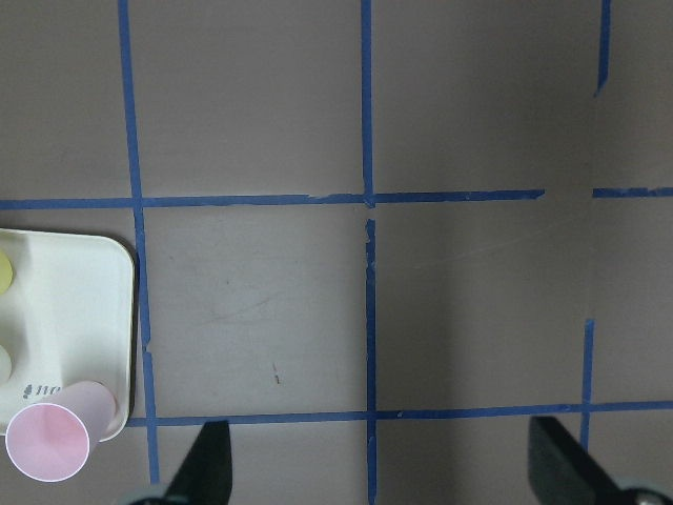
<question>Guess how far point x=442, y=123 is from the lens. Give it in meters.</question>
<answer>That's 0.501 meters.</answer>
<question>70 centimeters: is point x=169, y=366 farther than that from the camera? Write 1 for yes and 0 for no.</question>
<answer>0</answer>
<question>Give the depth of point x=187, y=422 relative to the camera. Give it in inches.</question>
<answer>Approximately 21.0 inches.</answer>
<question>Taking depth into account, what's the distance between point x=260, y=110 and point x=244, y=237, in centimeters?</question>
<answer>I get 13.0 centimeters.</answer>
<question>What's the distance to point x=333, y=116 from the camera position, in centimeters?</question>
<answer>49.7 centimeters.</answer>
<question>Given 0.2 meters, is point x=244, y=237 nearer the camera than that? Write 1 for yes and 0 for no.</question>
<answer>0</answer>
